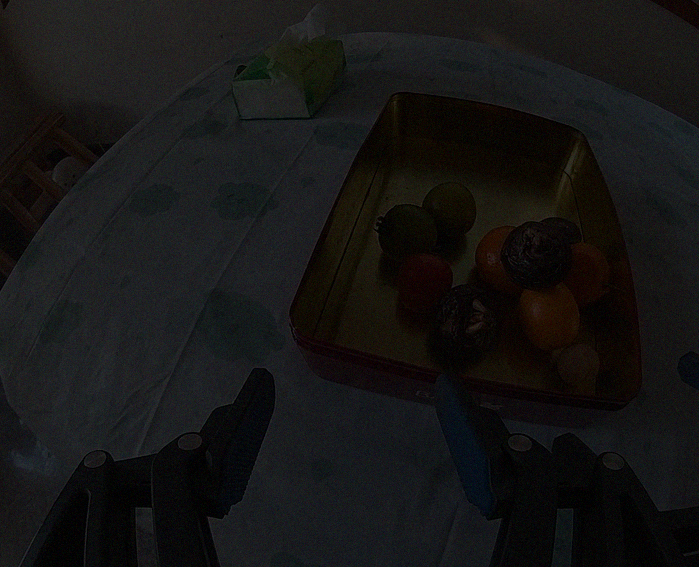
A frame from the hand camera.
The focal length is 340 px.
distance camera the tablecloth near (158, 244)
Approx. 0.253 metres
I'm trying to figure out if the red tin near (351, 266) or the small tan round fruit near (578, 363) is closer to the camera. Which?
The small tan round fruit
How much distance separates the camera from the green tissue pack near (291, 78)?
Approx. 0.301 metres
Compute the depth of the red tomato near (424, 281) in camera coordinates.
Approx. 0.183 metres
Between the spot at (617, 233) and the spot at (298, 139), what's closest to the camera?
The spot at (617, 233)
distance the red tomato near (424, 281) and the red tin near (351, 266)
Approx. 0.056 metres
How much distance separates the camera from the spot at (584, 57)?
Approx. 0.509 metres
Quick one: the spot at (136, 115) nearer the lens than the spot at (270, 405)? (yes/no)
No
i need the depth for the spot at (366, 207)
Approx. 0.249 metres
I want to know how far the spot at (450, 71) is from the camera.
Approx. 0.395 metres
